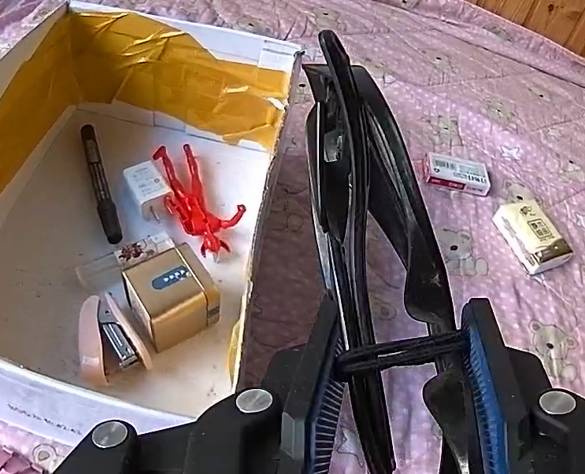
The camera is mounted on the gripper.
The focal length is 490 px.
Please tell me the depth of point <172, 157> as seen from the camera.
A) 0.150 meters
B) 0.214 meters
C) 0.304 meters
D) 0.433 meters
D) 0.433 meters
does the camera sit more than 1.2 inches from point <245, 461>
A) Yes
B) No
A) Yes
